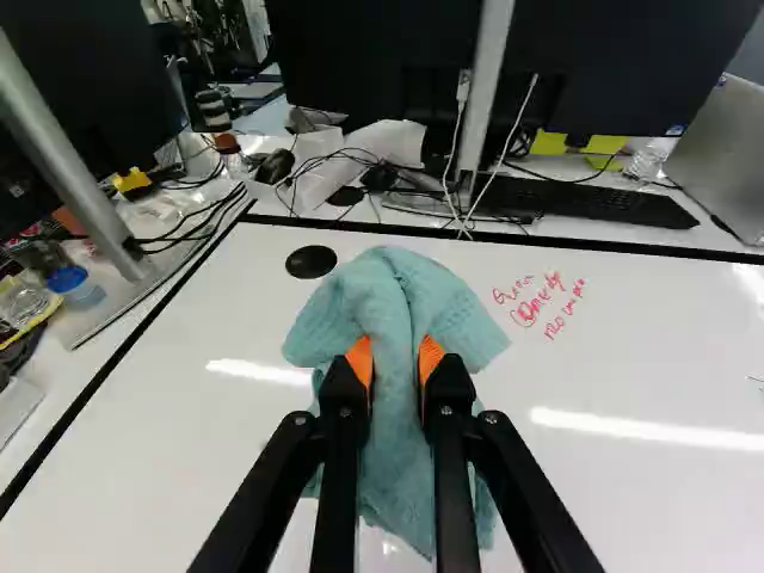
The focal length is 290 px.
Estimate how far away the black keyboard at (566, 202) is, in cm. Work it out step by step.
Physical size ≈ 40.9 cm
Edge pixels: (485, 194), (689, 214)
Size in pixels = √((689 − 485)² + (214 − 194)²) = 205 px
Distance from the camera = focal length × physical size ÷ size in pixels = 290 × 40.9 ÷ 205 = 57.9 cm
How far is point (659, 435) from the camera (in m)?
0.31
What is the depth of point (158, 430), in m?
0.30
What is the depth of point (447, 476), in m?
0.10
